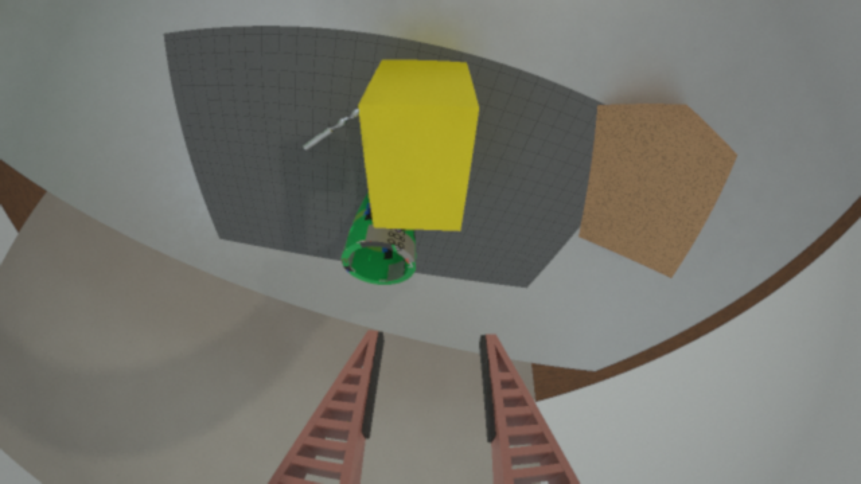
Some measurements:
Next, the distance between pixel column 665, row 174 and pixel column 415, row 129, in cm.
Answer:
15.9
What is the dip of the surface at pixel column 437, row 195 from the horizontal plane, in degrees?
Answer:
0
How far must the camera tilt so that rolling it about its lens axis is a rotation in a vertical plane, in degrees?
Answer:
40
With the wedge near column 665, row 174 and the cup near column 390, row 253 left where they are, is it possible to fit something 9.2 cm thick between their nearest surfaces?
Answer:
Yes.
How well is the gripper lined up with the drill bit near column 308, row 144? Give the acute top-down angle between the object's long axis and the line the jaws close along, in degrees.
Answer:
31
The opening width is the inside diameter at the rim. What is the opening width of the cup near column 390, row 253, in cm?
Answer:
3.7
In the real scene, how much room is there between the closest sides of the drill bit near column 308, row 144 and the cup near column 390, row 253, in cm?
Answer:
5.0
